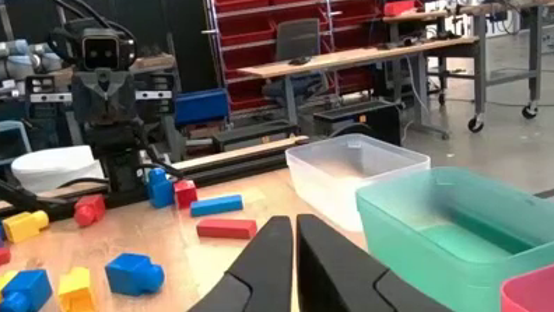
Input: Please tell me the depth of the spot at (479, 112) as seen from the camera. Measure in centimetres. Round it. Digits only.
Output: 358
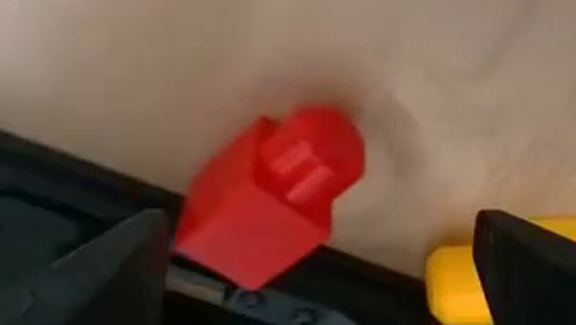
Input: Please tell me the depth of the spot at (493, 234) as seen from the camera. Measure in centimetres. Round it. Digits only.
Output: 10
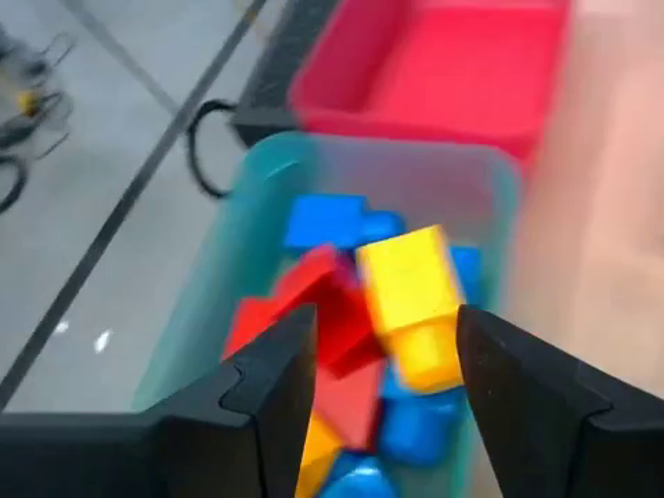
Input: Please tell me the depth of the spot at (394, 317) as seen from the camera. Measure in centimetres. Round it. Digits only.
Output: 16
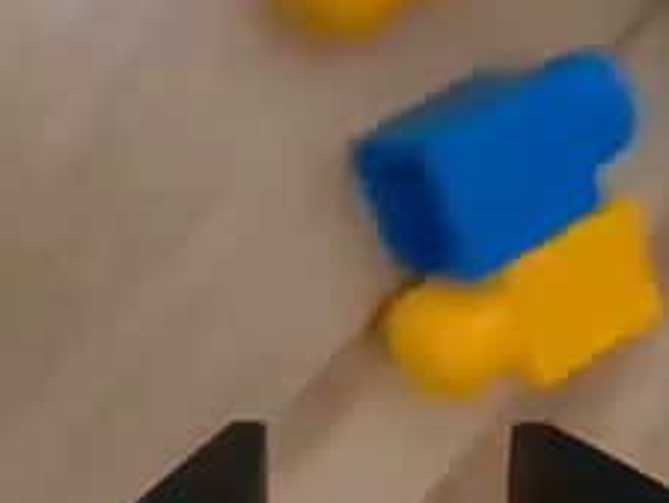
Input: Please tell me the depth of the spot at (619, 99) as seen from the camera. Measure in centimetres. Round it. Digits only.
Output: 22
